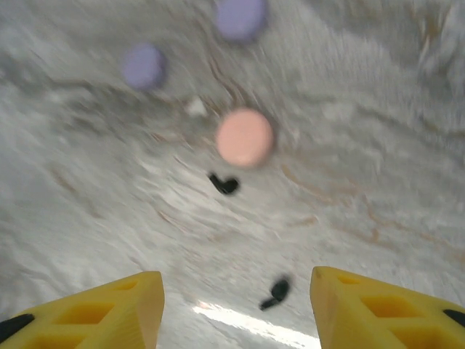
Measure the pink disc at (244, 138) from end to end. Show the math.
Actual span ≈ 4.8 cm
Edge pixels: (244, 109), (244, 166)
Span in pixels = 166 - 109 = 57 px
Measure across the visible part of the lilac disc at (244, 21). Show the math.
Actual span ≈ 4.6 cm
Edge pixels: (216, 21), (265, 21)
Span in pixels = 265 - 216 = 49 px
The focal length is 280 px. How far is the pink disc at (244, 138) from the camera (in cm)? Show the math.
Depth = focal length × actual span / span in pixels = 280 × 4.8 / 57 = 23.6 cm
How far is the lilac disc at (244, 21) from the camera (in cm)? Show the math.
Depth = focal length × actual span / span in pixels = 280 × 4.6 / 49 = 26.3 cm
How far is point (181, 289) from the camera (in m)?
0.264
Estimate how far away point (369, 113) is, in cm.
21.3
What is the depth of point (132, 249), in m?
0.293
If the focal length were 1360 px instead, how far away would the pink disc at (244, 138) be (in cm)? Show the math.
Depth = focal length × actual span / span in pixels = 1360 × 4.8 / 57 = 114.5 cm
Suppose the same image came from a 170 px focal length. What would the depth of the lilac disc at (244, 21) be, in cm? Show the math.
Depth = focal length × actual span / span in pixels = 170 × 4.6 / 49 = 16.0 cm
